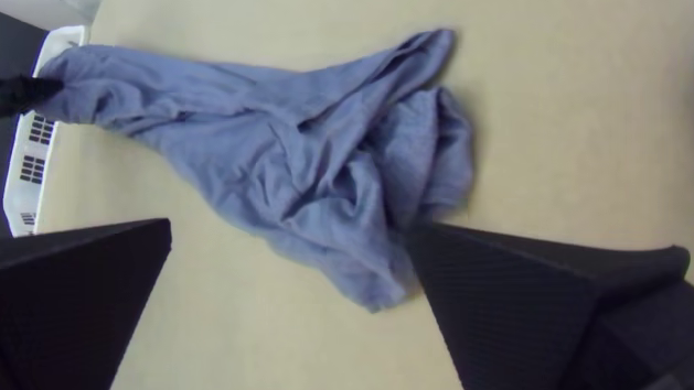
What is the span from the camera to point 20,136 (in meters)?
0.784

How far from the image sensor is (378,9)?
0.328 meters

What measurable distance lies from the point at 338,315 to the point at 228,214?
145 millimetres

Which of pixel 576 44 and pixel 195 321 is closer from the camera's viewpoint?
pixel 576 44

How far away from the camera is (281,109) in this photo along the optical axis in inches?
13.49

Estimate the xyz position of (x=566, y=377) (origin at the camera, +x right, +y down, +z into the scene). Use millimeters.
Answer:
(38, 33, 52)

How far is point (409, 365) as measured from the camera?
0.294m

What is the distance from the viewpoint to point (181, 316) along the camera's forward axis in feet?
1.333

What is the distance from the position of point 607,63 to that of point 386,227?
223mm

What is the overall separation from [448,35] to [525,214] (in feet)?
0.520

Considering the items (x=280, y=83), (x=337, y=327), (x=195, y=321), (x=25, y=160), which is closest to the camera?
(x=337, y=327)

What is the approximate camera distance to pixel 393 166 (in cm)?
29.0

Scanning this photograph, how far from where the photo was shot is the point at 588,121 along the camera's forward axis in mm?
247

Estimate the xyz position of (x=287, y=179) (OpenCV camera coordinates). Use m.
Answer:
(-0.050, -0.013, 0.318)

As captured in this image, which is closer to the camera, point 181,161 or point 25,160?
point 181,161

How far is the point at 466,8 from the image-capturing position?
0.292 m

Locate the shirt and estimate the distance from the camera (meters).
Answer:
[291,156], 0.319 meters

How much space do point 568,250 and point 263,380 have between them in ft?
1.191
